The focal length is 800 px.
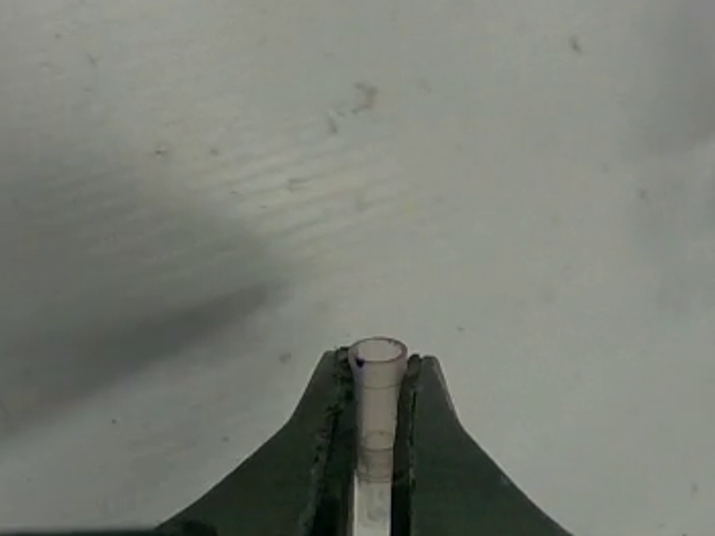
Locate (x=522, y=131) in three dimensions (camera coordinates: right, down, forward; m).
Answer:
(0.040, -0.033, 0.188)

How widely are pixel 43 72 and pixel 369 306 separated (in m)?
0.083

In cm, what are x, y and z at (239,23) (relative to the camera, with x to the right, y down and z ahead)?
(-2.1, -4.5, 14.6)

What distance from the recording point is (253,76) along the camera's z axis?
0.494ft

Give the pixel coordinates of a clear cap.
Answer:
[377, 355]

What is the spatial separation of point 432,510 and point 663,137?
16.6 centimetres

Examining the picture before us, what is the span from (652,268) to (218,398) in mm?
134

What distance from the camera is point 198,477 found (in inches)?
6.87

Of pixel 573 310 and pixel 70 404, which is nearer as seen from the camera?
pixel 70 404

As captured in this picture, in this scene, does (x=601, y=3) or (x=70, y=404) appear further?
(x=601, y=3)

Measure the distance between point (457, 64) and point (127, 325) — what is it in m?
0.087

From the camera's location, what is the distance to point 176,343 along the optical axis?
0.161 metres

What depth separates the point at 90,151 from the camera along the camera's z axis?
0.141 m

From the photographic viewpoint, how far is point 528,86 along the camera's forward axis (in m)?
0.184

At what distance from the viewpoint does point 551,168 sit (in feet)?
0.643

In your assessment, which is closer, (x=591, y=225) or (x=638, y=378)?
(x=591, y=225)

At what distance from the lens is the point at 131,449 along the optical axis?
0.539 ft

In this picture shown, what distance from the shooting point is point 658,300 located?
0.237 metres
